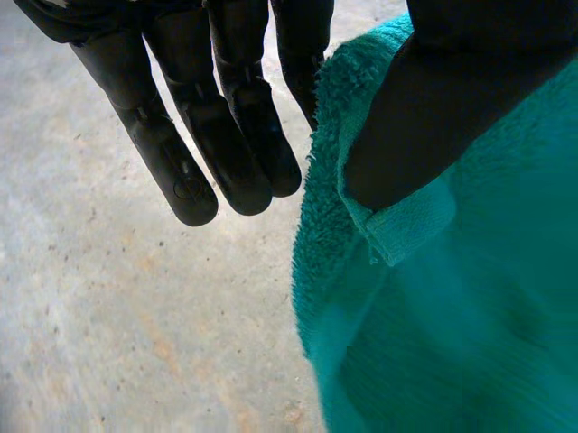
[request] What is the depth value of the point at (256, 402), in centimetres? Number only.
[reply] 47.7
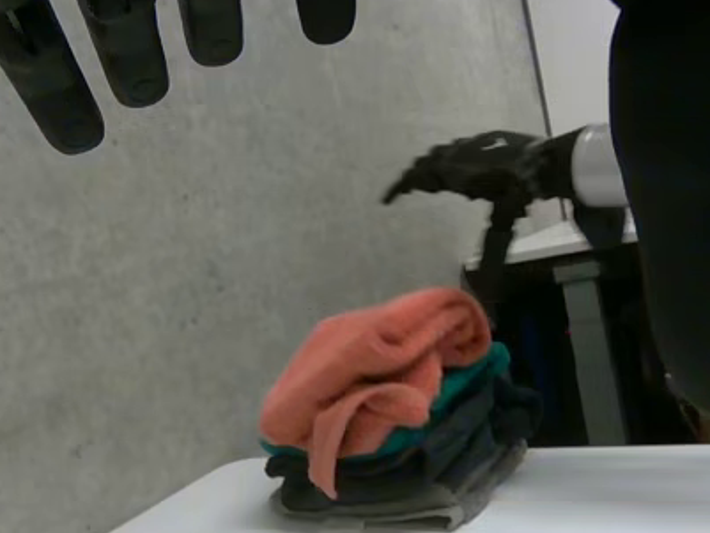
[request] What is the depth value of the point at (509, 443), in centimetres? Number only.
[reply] 69.5
